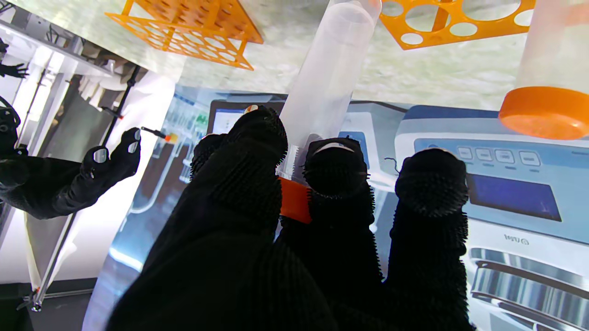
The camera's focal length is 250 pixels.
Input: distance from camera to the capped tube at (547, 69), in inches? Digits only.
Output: 4.2
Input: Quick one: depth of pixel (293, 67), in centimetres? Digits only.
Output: 47.0
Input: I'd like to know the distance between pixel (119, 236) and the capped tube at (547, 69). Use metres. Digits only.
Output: 1.345
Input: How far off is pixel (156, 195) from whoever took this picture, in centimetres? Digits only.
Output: 106.5
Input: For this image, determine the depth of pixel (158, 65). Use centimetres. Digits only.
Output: 79.4
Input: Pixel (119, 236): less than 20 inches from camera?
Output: no
